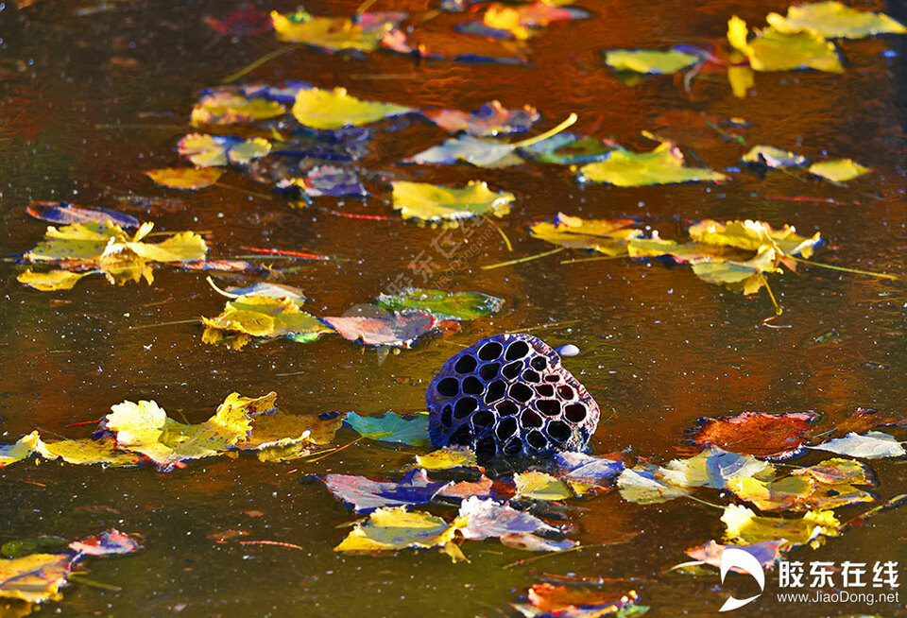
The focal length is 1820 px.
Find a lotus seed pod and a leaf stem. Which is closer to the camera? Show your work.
Lotus seed pod: pixel (510, 401), depth ≈ 93.1 cm
Leaf stem: pixel (846, 269), depth ≈ 112.5 cm
Comparison: 93.1 < 112.5
Closer to the camera: lotus seed pod
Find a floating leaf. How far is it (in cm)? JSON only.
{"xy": [647, 168], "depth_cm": 125.0}
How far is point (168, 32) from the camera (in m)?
1.52
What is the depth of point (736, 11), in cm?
159.2
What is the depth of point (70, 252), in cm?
113.5
